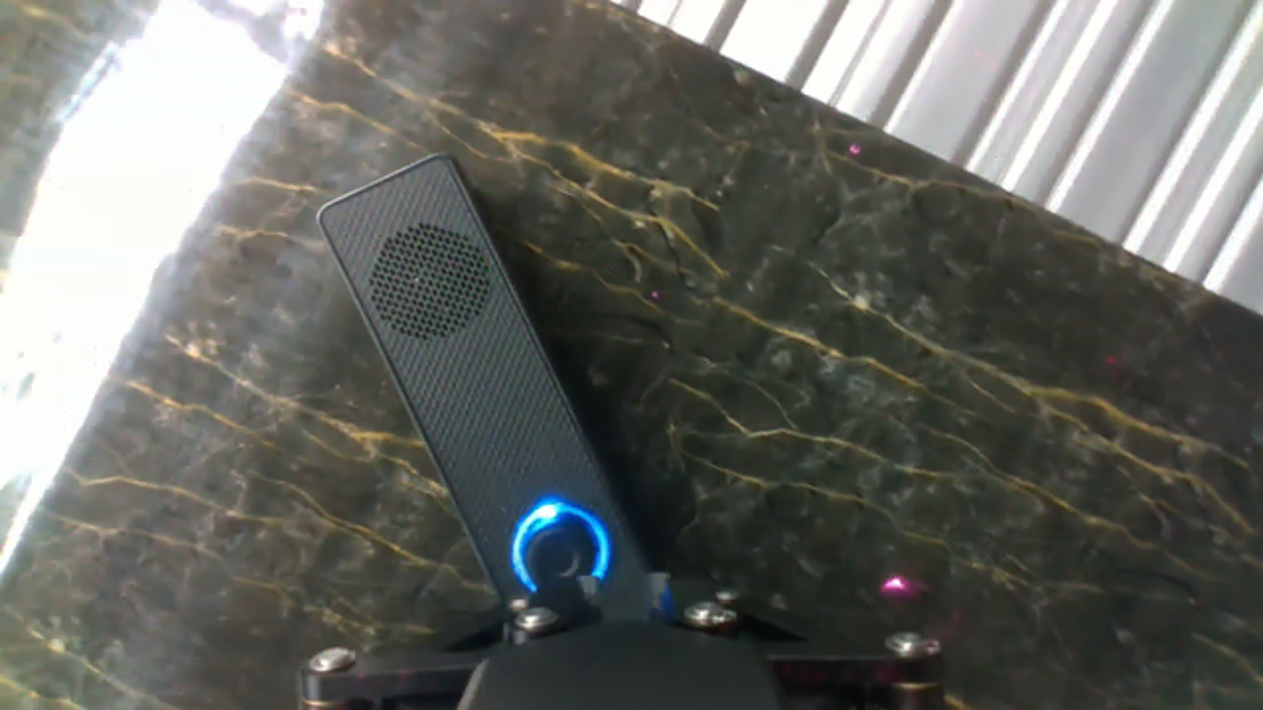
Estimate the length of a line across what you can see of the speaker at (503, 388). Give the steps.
Real size ~ 5.5 cm
Edges: (419, 429), (549, 366)
Size in the image = sqrt((549 - 419)**2 + (429 - 366)**2) = 144 px
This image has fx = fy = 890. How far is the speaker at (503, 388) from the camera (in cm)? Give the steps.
Distance = focal length * real size / size in the image = 890 * 5.5 / 144 = 34.0 cm
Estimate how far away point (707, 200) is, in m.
0.393
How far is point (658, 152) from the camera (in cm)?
39.3
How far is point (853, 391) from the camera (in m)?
0.395
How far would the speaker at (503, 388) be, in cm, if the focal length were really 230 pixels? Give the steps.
Distance = focal length * real size / size in the image = 230 * 5.5 / 144 = 8.8 cm
